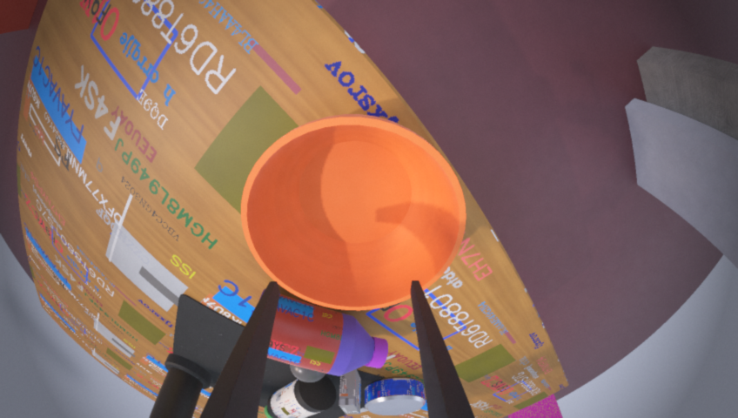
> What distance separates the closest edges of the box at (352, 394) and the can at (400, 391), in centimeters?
1.6
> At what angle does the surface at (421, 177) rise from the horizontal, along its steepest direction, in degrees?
52
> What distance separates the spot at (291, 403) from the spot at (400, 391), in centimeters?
14.2
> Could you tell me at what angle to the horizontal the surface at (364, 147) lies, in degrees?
0
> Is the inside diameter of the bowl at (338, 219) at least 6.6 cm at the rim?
Yes
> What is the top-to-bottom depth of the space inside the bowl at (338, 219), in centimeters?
4.5
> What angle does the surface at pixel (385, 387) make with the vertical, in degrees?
0
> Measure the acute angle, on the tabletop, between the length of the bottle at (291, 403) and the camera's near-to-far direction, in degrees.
39
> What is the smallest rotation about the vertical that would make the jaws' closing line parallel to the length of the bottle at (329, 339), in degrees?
23
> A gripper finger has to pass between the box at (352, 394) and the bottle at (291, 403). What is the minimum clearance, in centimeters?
1.3
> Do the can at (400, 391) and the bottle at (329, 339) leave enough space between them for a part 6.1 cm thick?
Yes
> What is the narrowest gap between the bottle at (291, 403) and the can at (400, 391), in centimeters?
4.3
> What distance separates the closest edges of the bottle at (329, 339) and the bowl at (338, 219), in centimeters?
4.5
